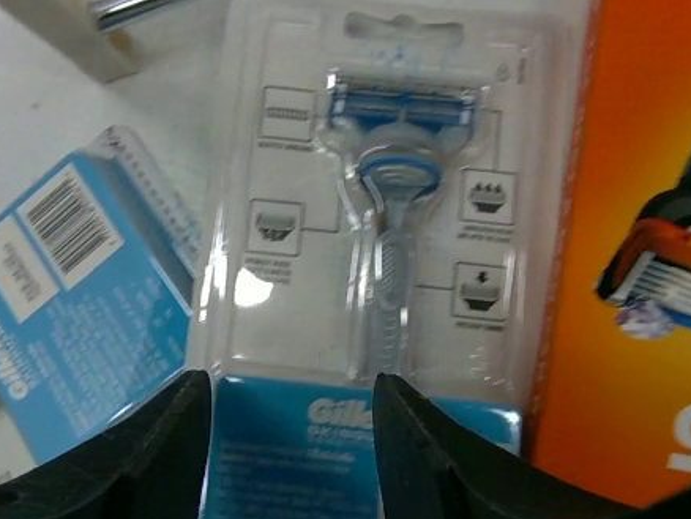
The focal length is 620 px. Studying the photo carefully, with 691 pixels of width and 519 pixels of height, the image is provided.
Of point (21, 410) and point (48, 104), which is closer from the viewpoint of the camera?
point (21, 410)

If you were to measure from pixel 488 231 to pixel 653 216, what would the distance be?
0.045 meters

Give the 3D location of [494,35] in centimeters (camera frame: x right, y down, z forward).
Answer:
(4.6, -7.0, 20.3)

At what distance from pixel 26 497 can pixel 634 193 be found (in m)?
0.156

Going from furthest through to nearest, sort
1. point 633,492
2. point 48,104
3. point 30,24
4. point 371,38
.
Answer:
1. point 48,104
2. point 371,38
3. point 30,24
4. point 633,492

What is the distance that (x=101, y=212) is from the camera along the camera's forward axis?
192mm

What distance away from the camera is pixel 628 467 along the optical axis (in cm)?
15.7

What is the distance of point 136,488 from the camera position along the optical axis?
8.2 cm

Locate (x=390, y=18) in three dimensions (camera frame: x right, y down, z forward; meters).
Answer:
(0.014, -0.078, 0.208)

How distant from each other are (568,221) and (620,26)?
53 mm

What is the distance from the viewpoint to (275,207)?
188 mm

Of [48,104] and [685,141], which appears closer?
[685,141]

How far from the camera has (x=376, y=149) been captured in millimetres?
183

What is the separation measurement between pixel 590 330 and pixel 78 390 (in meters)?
0.149

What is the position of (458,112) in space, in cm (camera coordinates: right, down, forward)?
(3.3, -4.3, 18.9)

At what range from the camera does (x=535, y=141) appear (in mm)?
196

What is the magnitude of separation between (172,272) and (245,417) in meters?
0.057

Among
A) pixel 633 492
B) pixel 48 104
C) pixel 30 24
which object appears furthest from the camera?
pixel 48 104

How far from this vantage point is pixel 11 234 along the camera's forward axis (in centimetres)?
19.5

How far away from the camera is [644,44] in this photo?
0.566 feet

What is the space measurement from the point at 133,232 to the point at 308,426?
3.25 inches

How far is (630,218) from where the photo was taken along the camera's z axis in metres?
0.166

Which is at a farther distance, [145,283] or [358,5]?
[358,5]
